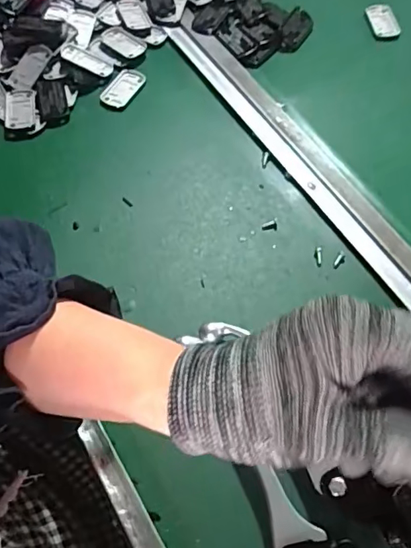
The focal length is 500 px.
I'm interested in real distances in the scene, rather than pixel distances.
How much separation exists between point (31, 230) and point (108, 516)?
295 millimetres

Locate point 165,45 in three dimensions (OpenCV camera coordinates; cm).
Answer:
(-4.2, -24.4, 55.6)

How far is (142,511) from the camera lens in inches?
12.85

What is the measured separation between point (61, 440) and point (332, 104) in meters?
0.427

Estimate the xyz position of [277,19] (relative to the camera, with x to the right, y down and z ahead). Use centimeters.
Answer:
(7.7, -27.0, 55.3)

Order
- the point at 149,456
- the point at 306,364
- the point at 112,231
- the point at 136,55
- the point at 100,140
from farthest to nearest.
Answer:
the point at 136,55 → the point at 100,140 → the point at 112,231 → the point at 149,456 → the point at 306,364

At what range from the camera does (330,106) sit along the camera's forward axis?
1.739 feet

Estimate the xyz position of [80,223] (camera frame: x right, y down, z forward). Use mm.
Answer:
(-109, -44, 444)

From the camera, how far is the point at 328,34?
0.574 metres

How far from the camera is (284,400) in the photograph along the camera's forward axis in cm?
19.5

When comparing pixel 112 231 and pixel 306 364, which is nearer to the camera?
pixel 306 364

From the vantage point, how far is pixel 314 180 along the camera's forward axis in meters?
0.460

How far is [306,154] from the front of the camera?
1.558 ft

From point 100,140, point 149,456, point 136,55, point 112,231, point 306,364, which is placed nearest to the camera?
point 306,364

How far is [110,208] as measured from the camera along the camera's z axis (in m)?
0.450

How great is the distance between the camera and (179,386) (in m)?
0.212

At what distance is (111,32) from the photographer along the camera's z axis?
55.8 cm

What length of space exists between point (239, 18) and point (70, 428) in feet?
1.509

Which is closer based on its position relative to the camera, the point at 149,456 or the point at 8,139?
the point at 149,456

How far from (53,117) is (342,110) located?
0.291 meters

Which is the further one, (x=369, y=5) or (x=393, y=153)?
(x=369, y=5)

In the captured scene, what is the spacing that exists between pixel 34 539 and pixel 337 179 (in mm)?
384

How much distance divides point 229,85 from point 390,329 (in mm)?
383
